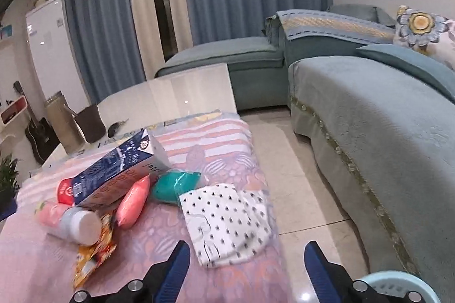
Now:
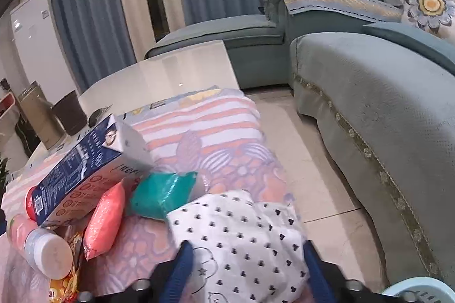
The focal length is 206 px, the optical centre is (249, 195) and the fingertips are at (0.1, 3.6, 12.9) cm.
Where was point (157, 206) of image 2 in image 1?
[173, 192]
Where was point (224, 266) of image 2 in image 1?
[215, 227]
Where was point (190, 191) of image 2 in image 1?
[196, 183]
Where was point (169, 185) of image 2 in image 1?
[181, 179]
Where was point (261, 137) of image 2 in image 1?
[249, 151]
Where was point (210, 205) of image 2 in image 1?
[208, 191]
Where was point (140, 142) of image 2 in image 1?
[162, 150]
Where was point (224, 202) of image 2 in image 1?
[217, 189]
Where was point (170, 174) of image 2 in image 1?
[182, 172]
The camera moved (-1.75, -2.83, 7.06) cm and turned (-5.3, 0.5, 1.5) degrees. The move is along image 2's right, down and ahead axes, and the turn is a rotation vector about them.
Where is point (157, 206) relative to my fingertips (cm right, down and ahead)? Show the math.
In image 1: (173, 192)
Lens distortion: small
With the camera's turn undone = (173, 192) rotated by (5.3, -0.5, -1.5) degrees = (170, 175)
Disparity in y = 175 − 206 = -31 px
Pixels from centre = 175 − 195 = -20 px
Depth = (focal length × move down − pixels from centre × move ahead) / disparity = (206 × (-2.83) − (-20) × 7.06) / (-31) = (-582.98 − (-141.2)) / (-31) = -441.78 / (-31) = 14.3 cm
Right of the camera ≈ -6.8 cm
Down from the camera ≈ 0.9 cm
From the fingertips = (right, down, depth) − fingertips = (-6.8, 0.9, 14.3) − (0.1, 3.6, 12.9) = (-6.9, -2.7, 1.4) cm
Between the fingers? no
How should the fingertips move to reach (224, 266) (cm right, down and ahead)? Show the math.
In image 1: (215, 227)
Lens distortion: small
With the camera's turn undone = (215, 227) rotated by (5.3, -0.5, -1.5) degrees = (214, 209)
Disparity in y = 209 − 266 = -57 px
Pixels from centre = 209 − 195 = 14 px
Depth = (focal length × move down − pixels from centre × move ahead) / disparity = (206 × (-2.83) − 14 × 7.06) / (-57) = (-582.98 − 98.84) / (-57) = -681.82 / (-57) = 12.0 cm
Right of the camera ≈ -1.5 cm
Down from the camera ≈ 4.4 cm
From the fingertips = (right, down, depth) − fingertips = (-1.5, 4.4, 12.0) − (0.1, 3.6, 12.9) = (-1.6, 0.8, -0.9) cm
Between the fingers? yes
